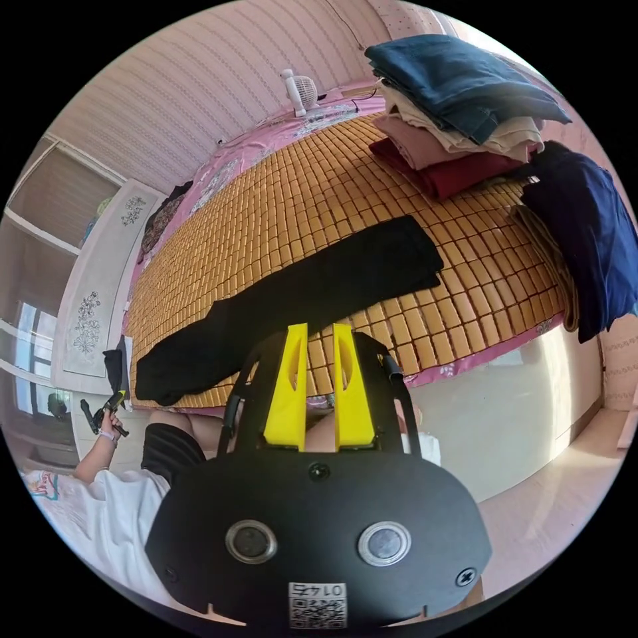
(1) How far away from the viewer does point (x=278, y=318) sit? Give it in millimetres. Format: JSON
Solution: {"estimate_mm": 312}
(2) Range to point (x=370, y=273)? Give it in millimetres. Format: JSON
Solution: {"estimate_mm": 267}
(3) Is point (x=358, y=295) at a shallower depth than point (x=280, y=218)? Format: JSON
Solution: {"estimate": true}
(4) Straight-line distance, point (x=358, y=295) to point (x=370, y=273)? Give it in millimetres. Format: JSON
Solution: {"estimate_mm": 39}
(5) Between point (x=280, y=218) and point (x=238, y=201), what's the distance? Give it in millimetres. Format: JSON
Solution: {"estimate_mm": 284}
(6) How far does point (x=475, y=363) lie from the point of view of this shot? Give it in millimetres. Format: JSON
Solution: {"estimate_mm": 213}
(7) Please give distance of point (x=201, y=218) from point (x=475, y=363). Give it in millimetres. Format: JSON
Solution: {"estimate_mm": 981}
